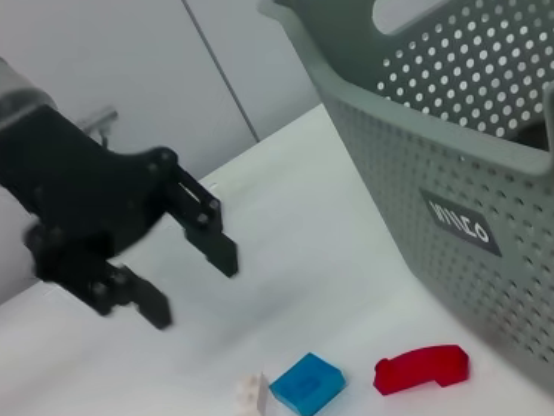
Which of the two, the point at (242,318) or the point at (5,257), is further from the camera? The point at (5,257)
For this image, determine the depth of the point at (58,357). Measure in centimetres. 70 centimeters
At what distance from the camera does the point at (309,300) appear in centimetres? 60 centimeters
As seen in the photo, which lies farther from the camera: the point at (18,91) or the point at (287,23)? The point at (18,91)
what depth is the point at (77,24) at
Measure in centimetres. 82 centimeters
Using depth, how far is the point at (242,318) from the point at (287,23) in centimetres? 24 centimeters
